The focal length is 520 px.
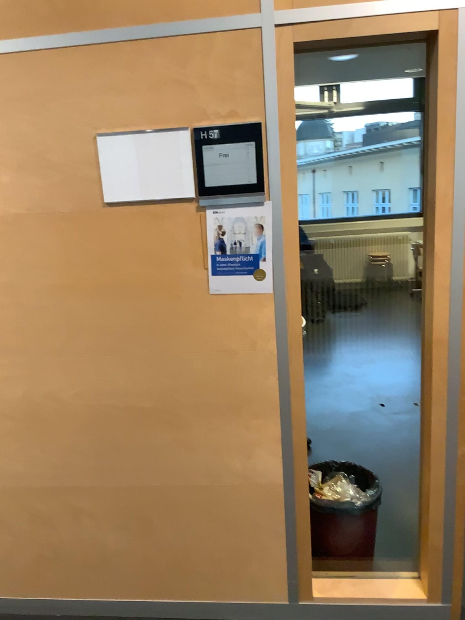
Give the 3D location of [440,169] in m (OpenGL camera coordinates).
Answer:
(0.62, 0.40, -1.54)

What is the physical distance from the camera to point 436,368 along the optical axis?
5.53 ft

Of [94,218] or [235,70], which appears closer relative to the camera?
[235,70]

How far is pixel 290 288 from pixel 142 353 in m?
0.55

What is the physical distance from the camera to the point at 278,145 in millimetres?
1588

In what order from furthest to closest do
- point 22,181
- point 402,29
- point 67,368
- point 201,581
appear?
point 201,581
point 67,368
point 22,181
point 402,29

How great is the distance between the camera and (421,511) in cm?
183

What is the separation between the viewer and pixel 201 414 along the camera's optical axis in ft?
5.94

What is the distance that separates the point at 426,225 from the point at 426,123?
30cm

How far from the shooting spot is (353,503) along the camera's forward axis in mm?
2088

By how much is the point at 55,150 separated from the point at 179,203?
0.43 metres

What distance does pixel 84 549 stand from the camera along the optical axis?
197cm

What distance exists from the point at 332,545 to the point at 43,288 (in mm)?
1507

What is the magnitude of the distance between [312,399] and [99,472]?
2.31m

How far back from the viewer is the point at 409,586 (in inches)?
76.0

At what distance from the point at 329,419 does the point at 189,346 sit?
2098 mm

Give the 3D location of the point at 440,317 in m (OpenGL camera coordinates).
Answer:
(0.66, -0.04, -1.63)

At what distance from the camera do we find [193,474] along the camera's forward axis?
6.11 ft

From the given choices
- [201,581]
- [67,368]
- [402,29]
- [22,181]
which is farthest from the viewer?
[201,581]

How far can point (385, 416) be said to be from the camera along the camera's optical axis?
355 centimetres

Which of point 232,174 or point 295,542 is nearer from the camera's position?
point 232,174

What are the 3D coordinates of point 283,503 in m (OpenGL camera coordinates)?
(0.19, -0.72, -1.86)

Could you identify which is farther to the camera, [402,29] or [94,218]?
[94,218]
